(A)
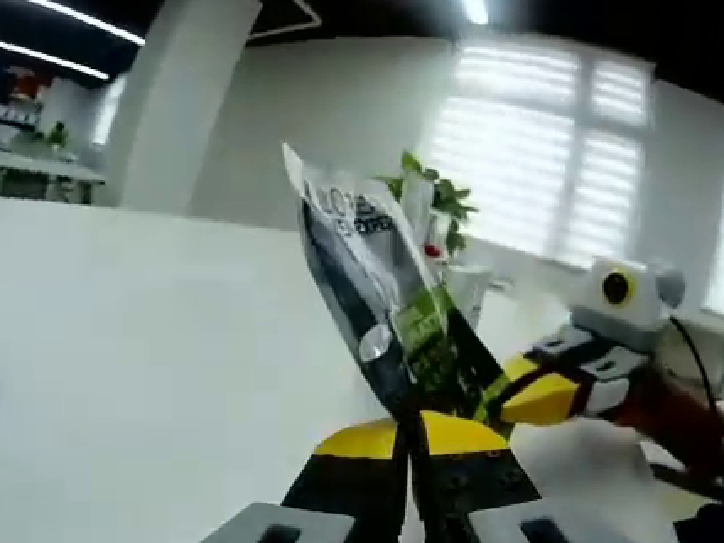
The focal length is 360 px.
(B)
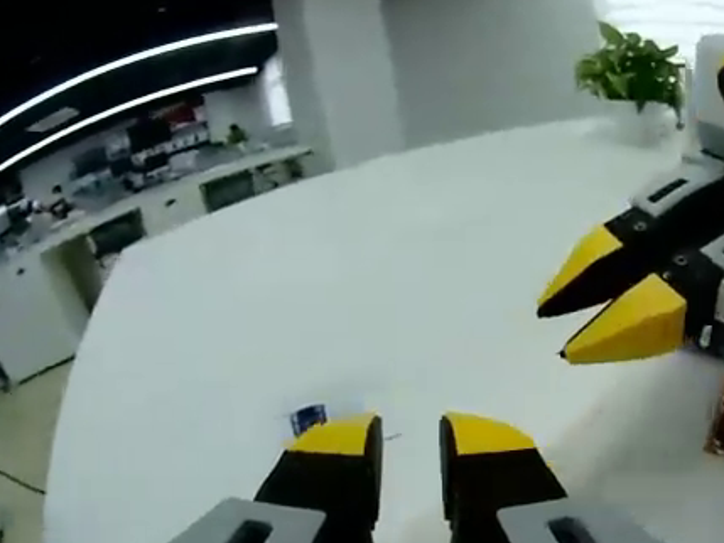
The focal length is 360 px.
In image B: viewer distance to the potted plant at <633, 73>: 0.6 m
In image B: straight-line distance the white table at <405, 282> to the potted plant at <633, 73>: 0.9 m
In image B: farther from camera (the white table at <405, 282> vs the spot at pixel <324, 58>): the spot at pixel <324, 58>
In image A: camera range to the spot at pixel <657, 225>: 1.8 m
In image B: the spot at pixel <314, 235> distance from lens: 0.5 m
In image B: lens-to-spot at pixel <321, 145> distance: 2.6 m
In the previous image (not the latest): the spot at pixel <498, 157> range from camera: 2.3 m
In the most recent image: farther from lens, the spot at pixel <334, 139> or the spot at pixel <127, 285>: the spot at pixel <334, 139>
